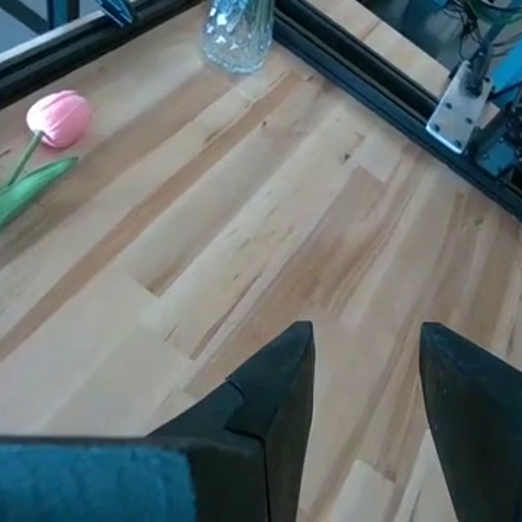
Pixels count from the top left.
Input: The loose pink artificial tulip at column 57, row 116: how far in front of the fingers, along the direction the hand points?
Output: About 0.258 meters
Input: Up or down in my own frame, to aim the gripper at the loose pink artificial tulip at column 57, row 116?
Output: Up
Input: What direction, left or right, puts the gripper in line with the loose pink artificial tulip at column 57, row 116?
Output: Left
